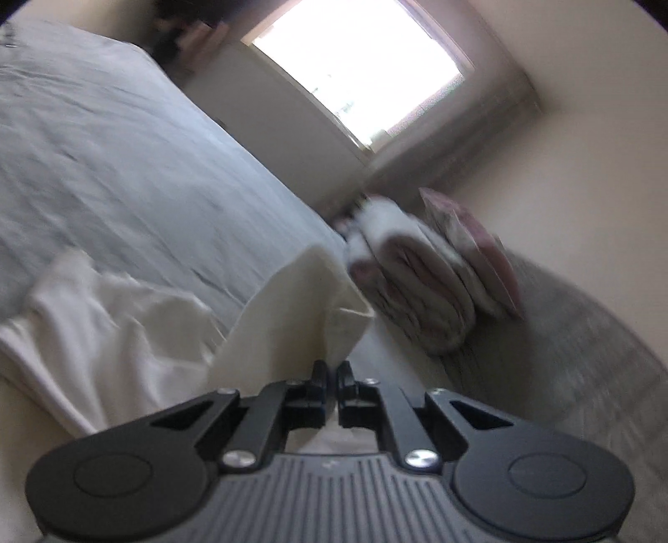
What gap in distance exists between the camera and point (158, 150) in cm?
46.2

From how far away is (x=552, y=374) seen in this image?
77.5cm

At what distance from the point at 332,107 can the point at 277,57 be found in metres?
0.60

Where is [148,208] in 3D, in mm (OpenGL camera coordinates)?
(-224, 102, -325)

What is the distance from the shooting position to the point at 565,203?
50.65 inches

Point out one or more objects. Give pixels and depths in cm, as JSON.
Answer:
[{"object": "grey bedsheet", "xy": [125, 168], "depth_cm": 33.4}, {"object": "cream-white garment", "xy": [125, 326], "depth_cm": 19.7}]

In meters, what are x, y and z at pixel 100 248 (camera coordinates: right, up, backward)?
(-0.204, 0.038, -0.219)

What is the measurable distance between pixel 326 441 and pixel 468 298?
85.6 centimetres

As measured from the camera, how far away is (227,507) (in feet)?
0.14

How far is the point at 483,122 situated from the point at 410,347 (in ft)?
6.86

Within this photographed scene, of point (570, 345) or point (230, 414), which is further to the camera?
point (570, 345)

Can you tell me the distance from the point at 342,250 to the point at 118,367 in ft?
3.48

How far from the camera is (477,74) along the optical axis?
1835 mm

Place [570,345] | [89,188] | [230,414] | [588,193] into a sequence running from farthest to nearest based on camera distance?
[588,193] > [570,345] > [89,188] > [230,414]

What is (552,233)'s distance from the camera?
1.25 metres

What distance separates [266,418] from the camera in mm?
77

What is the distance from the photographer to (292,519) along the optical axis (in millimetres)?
43

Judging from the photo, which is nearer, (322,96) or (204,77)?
(204,77)
